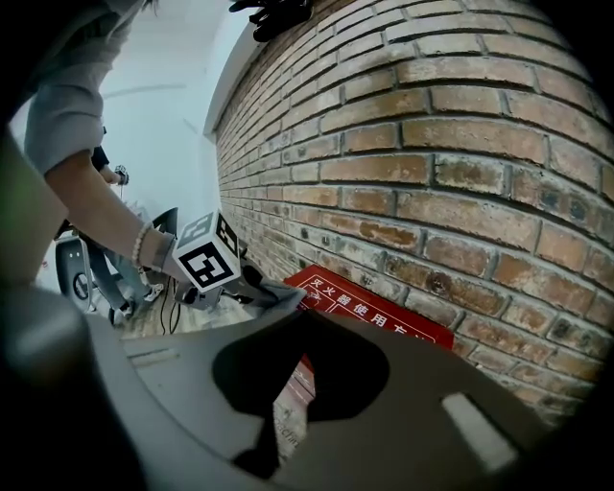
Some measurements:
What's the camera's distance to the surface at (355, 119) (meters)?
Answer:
Around 0.231 meters
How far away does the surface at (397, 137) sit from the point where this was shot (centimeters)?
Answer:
Around 18.8 centimeters
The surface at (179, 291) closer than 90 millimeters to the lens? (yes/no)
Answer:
No
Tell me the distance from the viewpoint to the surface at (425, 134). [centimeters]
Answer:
Around 15.4 centimeters
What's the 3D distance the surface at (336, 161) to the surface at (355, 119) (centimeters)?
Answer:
Around 9.8 centimeters
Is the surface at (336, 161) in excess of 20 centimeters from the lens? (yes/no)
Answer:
Yes
